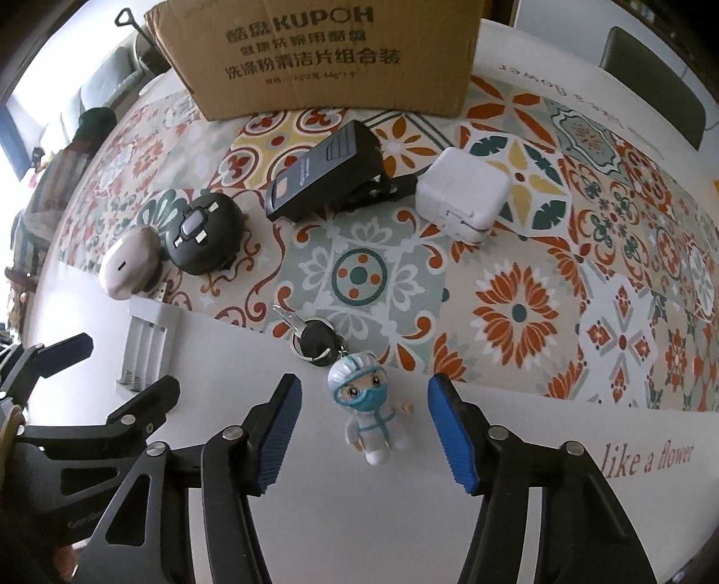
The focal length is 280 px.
- depth of the point at (539, 190): 0.151m
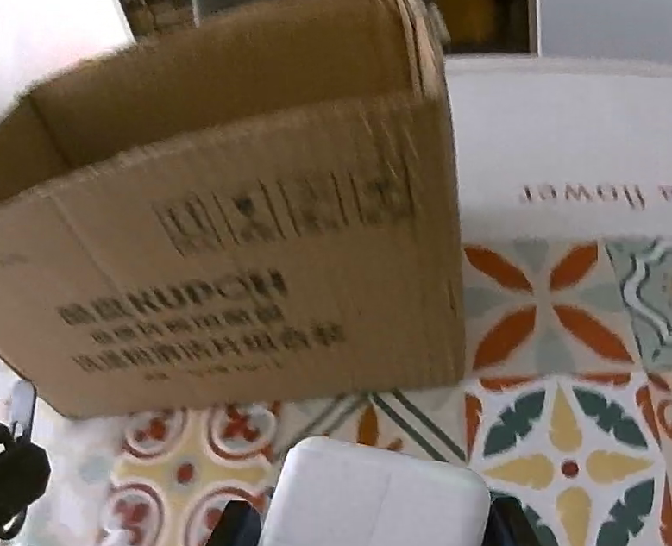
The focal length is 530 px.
- depth of the point at (536, 385): 0.234m
